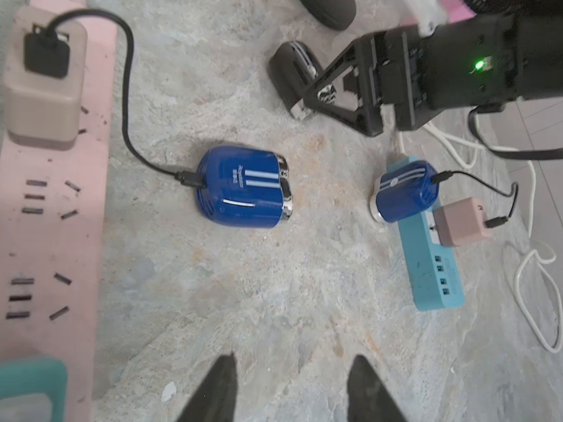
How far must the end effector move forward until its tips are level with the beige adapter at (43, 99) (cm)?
7 centimeters
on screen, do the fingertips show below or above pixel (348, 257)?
below
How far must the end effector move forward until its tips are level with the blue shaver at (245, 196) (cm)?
14 centimeters
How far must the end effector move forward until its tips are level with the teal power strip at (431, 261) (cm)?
22 centimeters
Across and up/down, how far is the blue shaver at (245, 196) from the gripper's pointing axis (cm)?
3 centimeters to the left and 3 centimeters down
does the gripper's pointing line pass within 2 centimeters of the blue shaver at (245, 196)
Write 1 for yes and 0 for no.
0
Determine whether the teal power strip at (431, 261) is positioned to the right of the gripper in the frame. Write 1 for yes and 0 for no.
1
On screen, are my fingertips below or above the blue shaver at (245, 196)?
below
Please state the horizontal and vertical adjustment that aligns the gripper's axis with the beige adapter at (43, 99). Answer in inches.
4 inches to the left and 2 inches up
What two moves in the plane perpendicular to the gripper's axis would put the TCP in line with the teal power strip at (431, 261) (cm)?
15 centimeters to the right and 15 centimeters down
